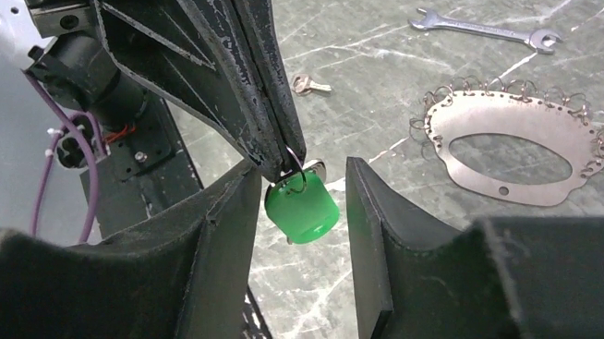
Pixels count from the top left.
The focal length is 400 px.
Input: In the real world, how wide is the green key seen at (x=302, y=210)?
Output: 21mm
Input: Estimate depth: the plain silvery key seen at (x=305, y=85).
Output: 488mm
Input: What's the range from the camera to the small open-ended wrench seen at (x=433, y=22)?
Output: 502mm
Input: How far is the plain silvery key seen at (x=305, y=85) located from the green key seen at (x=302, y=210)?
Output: 364mm
